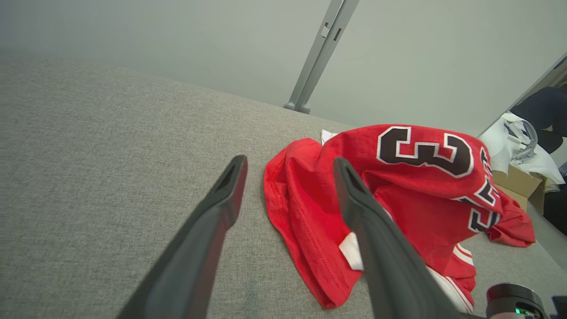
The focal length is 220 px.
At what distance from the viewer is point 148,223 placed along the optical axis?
165 millimetres

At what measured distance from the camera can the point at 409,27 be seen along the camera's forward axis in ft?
2.091

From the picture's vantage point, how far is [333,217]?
21.6 centimetres

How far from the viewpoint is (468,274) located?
0.779 ft

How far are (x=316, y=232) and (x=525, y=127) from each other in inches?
64.79

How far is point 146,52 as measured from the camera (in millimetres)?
538

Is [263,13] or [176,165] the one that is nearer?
[176,165]

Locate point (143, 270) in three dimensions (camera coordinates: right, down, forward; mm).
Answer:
(-94, 78, 143)

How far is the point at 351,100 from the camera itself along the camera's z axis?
78.5 cm

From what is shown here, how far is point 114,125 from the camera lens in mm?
221

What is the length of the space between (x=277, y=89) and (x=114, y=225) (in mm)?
611

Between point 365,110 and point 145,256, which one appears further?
point 365,110

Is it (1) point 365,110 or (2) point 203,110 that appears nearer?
(2) point 203,110

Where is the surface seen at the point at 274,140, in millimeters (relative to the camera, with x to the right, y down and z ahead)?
(-12, -20, 303)

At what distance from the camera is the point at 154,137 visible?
0.229 meters

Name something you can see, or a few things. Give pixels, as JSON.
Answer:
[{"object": "garment", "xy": [398, 195]}]

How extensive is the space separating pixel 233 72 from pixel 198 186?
506 mm

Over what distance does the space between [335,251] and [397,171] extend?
92 mm
